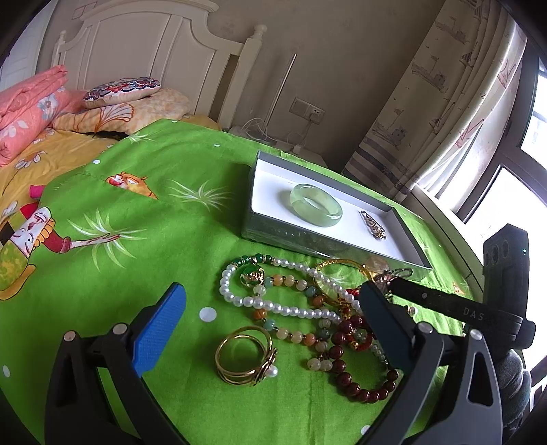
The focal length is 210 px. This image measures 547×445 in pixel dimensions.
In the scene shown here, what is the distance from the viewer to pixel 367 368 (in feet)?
0.45

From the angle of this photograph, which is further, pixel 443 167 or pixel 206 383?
pixel 443 167

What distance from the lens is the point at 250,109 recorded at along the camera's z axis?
3.150 ft

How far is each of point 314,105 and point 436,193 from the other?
73.5 centimetres

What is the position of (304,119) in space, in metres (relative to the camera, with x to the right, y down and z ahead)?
(0.166, -0.556, 1.007)

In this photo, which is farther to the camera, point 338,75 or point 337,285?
point 338,75

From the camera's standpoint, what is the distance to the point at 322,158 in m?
1.15

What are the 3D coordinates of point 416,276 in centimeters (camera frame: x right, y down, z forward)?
(21.8, 7.8, 25.8)

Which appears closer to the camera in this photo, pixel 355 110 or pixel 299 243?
pixel 299 243

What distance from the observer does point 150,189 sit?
0.664 ft

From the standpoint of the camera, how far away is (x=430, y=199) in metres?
0.58

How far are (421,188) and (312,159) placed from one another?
546 mm

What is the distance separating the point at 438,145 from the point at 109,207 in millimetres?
836

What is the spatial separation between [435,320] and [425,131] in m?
0.76

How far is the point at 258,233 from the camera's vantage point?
19.9cm

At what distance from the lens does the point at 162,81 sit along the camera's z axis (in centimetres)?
79.0

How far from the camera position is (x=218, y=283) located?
6.19 inches
